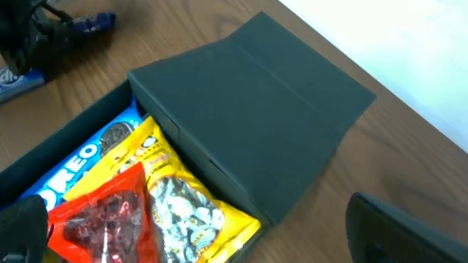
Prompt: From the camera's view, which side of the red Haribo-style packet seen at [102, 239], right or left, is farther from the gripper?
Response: left

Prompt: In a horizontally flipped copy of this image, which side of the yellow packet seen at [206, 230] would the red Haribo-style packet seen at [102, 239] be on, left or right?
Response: right

